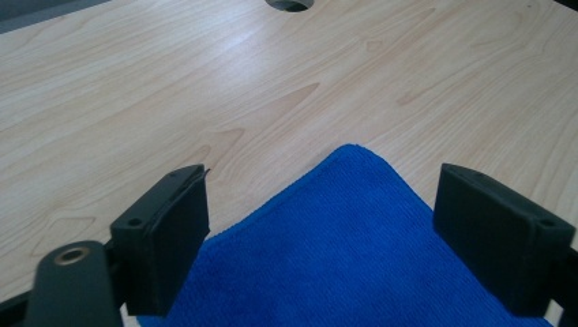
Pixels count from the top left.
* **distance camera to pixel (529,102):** 23.8 cm
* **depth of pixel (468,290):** 15.0 cm
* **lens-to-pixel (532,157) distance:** 20.8 cm
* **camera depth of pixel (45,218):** 15.6 cm
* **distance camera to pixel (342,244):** 16.1 cm
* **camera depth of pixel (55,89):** 20.3 cm
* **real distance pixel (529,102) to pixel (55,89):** 35.9 cm
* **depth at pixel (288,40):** 25.3 cm
